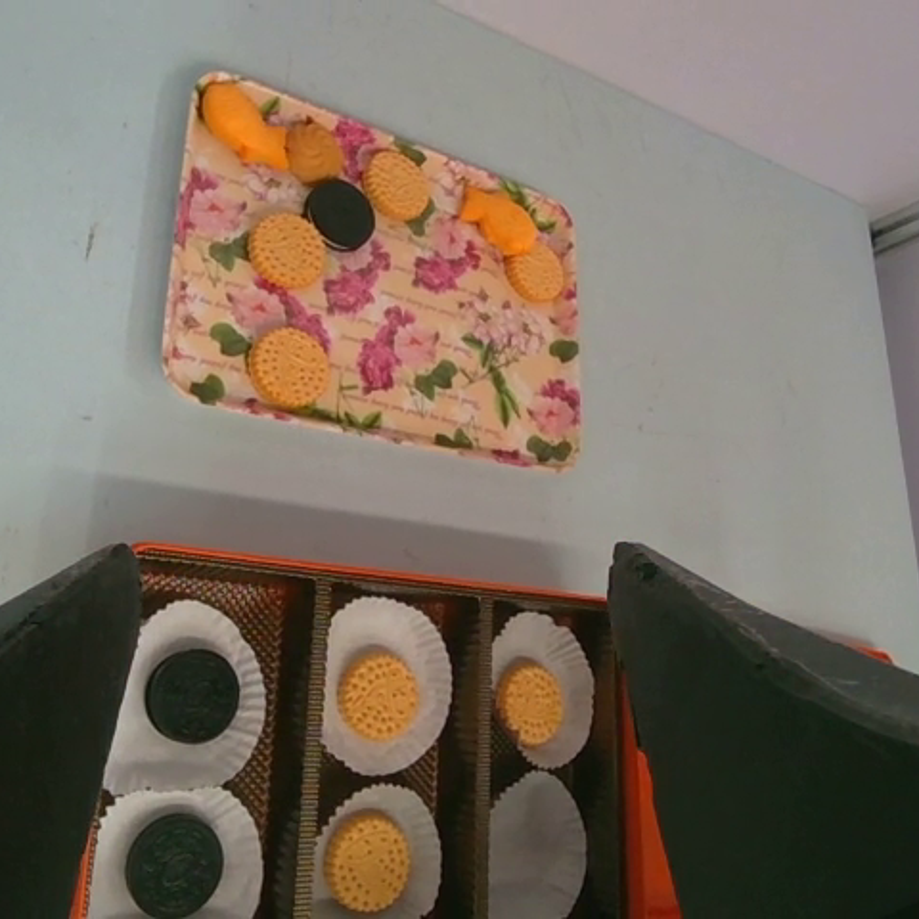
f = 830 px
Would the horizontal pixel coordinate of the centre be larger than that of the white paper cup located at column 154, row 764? yes
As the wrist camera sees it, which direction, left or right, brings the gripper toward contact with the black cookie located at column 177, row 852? left
